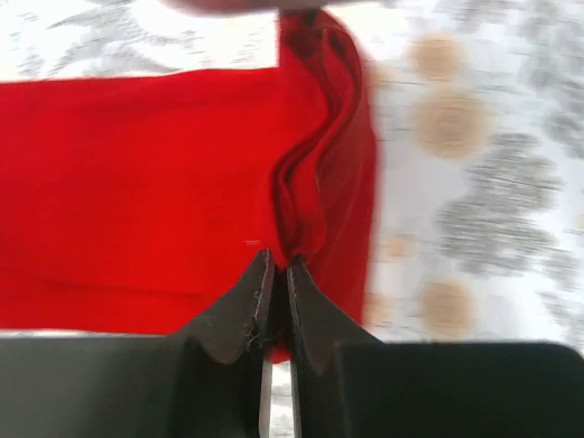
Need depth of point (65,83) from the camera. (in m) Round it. 0.29 meters
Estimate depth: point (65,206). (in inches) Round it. 11 inches
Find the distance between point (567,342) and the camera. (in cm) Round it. 23 centimeters
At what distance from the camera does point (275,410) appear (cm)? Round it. 25 centimeters
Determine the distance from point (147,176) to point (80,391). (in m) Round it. 0.26 meters
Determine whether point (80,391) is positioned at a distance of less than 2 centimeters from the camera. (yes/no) no
